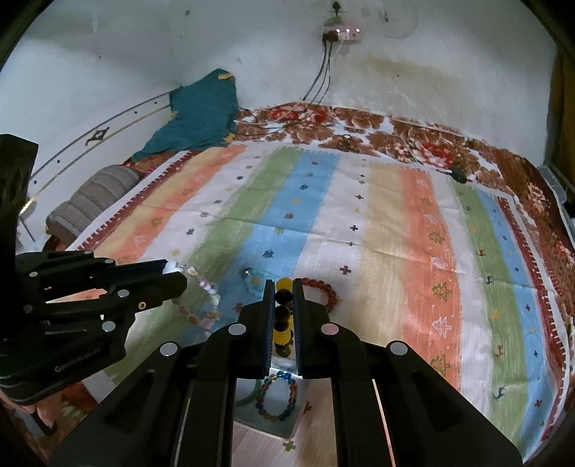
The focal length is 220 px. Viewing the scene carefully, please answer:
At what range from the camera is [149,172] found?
2.321ft

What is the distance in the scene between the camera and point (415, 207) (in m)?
0.479

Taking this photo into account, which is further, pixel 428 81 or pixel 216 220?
pixel 428 81

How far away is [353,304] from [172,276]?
275 mm

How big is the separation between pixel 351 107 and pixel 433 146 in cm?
40.0

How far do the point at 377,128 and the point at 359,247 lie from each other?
637 mm

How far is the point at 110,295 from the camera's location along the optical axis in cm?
8.5

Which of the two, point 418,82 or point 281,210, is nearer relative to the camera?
point 281,210

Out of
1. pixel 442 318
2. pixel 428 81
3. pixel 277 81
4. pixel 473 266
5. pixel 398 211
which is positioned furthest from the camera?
pixel 277 81

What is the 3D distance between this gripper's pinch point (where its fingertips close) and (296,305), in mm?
33

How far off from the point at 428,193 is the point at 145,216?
30.97 inches

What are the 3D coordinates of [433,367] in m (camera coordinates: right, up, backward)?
(0.215, -0.194, -0.227)

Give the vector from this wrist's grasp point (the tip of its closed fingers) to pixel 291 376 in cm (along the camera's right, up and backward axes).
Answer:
(0.5, -14.8, -11.8)

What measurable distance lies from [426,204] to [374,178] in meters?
0.163

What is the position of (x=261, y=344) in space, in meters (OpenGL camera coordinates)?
(-0.009, -0.040, -0.074)

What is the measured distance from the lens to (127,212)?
54.0cm

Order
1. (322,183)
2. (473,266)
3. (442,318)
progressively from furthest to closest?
1. (322,183)
2. (473,266)
3. (442,318)

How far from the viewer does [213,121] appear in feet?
2.791

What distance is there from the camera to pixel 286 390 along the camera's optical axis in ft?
0.761

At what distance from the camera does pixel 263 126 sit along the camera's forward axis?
875mm

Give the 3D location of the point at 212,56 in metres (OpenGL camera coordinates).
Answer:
(-0.402, 0.960, -0.850)

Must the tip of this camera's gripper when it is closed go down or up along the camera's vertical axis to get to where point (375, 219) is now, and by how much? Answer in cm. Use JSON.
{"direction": "up", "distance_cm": 7.0}

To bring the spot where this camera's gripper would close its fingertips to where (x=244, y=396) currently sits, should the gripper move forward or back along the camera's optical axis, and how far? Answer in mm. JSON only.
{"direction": "forward", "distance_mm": 97}

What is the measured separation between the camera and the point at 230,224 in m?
0.468

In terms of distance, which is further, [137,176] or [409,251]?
[137,176]

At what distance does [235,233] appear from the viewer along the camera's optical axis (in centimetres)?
44.8

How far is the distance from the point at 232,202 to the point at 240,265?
0.196 metres
